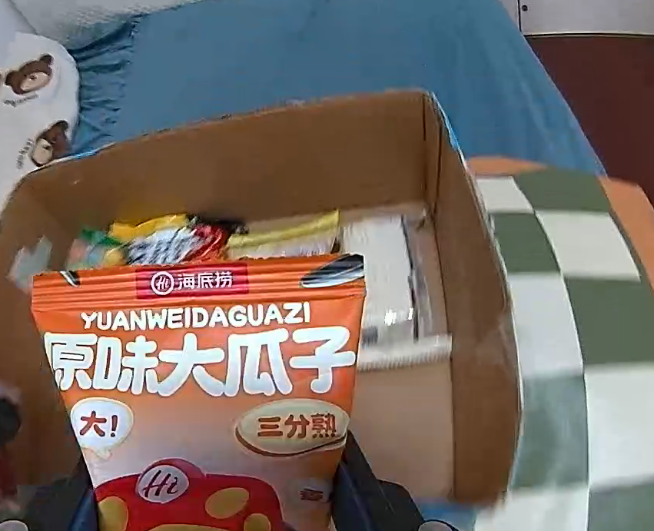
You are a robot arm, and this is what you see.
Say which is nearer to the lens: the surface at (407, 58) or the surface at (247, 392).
The surface at (247, 392)
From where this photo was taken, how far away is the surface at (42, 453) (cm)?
31.1 centimetres
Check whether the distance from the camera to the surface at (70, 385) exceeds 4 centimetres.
Yes
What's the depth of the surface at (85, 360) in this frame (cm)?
8.1 centimetres
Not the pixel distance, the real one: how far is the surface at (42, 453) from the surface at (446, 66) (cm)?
97.0 centimetres
